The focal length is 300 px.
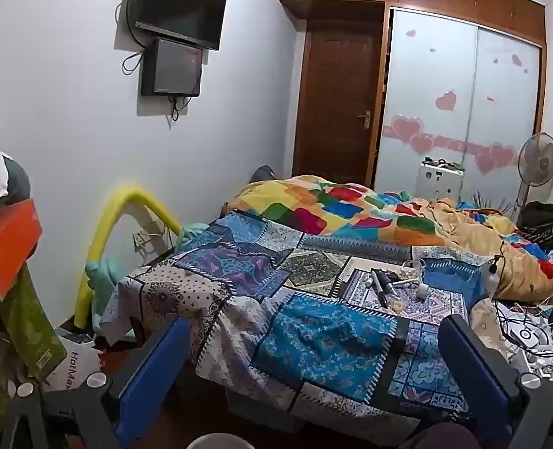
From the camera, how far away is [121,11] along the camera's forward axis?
3.055ft

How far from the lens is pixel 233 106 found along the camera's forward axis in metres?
2.087

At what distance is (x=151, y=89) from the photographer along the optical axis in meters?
1.215

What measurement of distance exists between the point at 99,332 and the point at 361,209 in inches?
47.99

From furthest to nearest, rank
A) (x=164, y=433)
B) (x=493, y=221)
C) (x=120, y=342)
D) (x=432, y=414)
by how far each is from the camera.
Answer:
1. (x=493, y=221)
2. (x=120, y=342)
3. (x=164, y=433)
4. (x=432, y=414)

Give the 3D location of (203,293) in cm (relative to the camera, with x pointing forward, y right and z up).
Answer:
(61.0, -15.7, -14.3)

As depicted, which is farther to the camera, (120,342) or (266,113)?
(266,113)

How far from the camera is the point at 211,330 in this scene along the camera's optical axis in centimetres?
58.0

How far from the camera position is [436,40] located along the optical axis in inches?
75.91

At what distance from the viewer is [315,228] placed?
3.620 ft

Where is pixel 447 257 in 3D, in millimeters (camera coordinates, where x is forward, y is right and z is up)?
(845, 548, -106)

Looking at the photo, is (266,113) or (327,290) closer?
(327,290)

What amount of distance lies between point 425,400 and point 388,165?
2256 millimetres

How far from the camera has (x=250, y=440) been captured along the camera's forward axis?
0.724 meters

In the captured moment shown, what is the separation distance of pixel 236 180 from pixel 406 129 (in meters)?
1.491

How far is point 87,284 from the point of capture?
1.072m

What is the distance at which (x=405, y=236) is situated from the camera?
0.931 m

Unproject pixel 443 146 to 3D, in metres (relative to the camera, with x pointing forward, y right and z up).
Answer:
(2.216, 1.411, 0.683)

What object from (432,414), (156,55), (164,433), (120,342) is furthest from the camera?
(156,55)

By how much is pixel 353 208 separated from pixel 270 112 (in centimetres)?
186.9

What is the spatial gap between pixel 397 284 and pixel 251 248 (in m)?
0.435

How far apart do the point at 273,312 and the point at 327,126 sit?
2867 millimetres

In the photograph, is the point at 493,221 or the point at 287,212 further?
the point at 493,221
